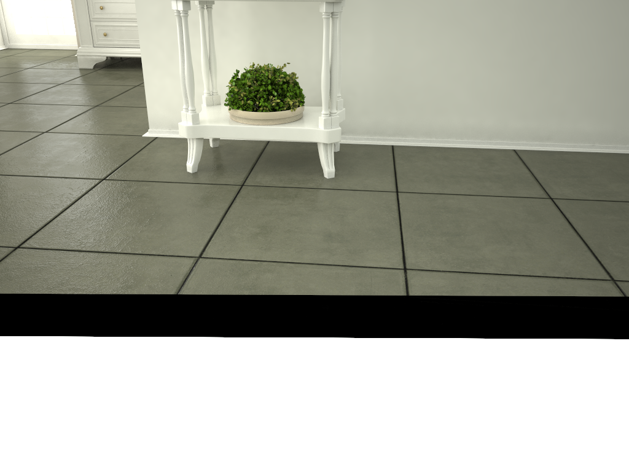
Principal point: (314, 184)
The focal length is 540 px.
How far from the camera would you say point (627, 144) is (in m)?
2.59

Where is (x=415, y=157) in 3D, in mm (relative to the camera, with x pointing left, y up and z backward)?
(-469, 128, -2515)

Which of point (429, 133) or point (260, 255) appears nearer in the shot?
point (260, 255)

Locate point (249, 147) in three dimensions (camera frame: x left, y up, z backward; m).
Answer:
(0.32, 0.18, -2.64)

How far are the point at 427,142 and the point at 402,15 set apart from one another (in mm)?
621

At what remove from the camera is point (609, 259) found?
164 centimetres

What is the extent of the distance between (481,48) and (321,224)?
1244 mm

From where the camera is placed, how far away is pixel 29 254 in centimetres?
166

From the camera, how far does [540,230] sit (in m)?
1.82

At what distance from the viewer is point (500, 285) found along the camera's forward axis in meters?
1.51

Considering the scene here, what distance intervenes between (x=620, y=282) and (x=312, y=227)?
36.6 inches

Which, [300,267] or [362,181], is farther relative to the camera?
[362,181]

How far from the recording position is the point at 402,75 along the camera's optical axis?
2.58 m

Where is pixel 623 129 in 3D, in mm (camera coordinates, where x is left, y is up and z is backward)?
(-1464, 259, -2567)

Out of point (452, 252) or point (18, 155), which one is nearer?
point (452, 252)

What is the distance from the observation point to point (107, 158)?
8.12 ft

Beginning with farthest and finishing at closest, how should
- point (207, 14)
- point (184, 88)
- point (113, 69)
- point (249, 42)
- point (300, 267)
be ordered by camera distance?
point (113, 69)
point (249, 42)
point (207, 14)
point (184, 88)
point (300, 267)

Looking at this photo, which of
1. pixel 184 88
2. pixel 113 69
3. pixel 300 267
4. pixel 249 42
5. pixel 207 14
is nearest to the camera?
pixel 300 267

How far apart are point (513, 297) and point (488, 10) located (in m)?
1.39

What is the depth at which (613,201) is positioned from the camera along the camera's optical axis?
2050mm

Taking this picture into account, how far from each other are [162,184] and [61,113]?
1.43 m

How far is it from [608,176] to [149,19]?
2.19m

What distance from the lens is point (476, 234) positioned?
5.88ft
